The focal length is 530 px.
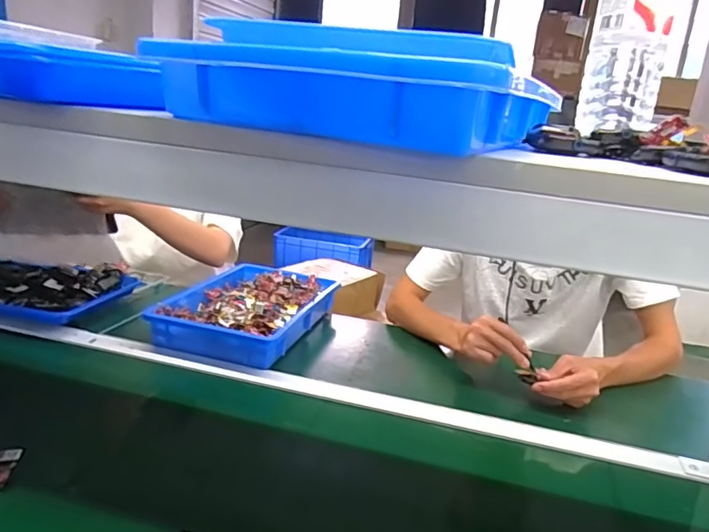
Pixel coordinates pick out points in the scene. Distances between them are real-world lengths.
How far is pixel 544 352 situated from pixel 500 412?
0.863ft

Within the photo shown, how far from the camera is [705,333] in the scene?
223.4 cm

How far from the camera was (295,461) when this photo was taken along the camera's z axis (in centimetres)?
125.4

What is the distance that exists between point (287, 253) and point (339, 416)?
1810 mm

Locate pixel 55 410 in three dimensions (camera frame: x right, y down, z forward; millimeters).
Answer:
(-452, 219, 826)

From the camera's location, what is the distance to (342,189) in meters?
0.31

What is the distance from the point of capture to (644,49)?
0.47 meters

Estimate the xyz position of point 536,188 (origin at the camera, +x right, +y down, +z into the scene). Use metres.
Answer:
(0.100, -0.043, 0.284)

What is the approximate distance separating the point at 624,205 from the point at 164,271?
3.770 ft

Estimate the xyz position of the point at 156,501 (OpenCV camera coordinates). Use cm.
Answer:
(-39.6, 47.5, 109.0)

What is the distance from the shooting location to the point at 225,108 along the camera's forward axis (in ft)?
1.01

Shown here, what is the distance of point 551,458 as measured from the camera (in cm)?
116.6

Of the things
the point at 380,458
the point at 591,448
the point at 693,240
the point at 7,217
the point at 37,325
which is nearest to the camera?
the point at 693,240

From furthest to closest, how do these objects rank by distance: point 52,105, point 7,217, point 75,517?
point 7,217, point 75,517, point 52,105

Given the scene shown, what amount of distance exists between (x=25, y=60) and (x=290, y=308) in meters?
0.73

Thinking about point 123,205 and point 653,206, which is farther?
point 123,205

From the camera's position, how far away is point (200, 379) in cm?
106.8

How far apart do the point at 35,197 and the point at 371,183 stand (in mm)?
918

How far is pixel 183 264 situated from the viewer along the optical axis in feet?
4.16

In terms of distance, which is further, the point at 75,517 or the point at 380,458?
the point at 380,458

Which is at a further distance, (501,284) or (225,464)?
(225,464)

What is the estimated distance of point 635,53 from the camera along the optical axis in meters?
0.47

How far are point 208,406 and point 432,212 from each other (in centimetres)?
92.0
